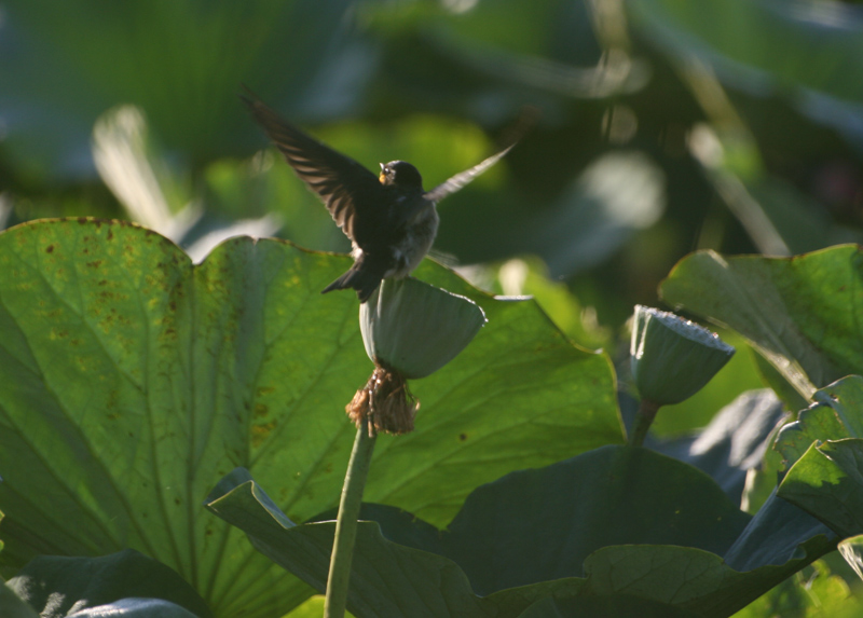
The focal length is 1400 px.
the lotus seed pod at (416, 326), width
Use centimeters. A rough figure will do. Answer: Approx. 8 centimeters.
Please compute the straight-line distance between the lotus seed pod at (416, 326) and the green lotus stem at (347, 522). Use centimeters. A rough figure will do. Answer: Approx. 14 centimeters.
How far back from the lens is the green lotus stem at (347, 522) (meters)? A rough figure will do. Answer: Approx. 0.91 meters.
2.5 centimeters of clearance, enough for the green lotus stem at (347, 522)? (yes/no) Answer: Yes.
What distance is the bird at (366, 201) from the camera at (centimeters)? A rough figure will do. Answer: Approx. 100 centimeters.
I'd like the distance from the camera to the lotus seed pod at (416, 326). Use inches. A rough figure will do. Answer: Approx. 36 inches.
